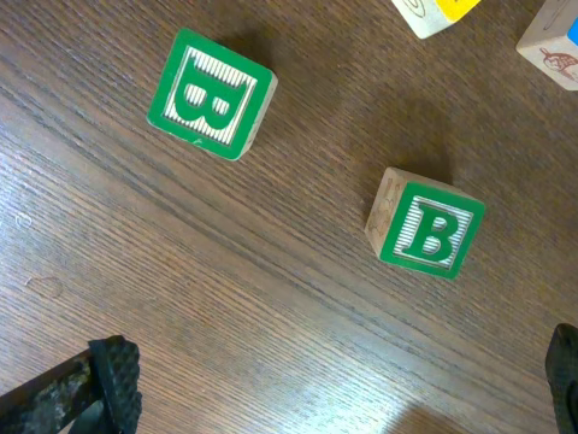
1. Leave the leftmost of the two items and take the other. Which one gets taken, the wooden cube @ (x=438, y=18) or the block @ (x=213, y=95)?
the wooden cube
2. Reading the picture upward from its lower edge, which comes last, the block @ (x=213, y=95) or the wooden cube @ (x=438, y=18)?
the wooden cube
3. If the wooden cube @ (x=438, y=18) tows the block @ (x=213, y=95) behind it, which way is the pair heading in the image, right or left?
right
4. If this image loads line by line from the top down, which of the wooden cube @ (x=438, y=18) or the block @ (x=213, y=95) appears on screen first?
the wooden cube
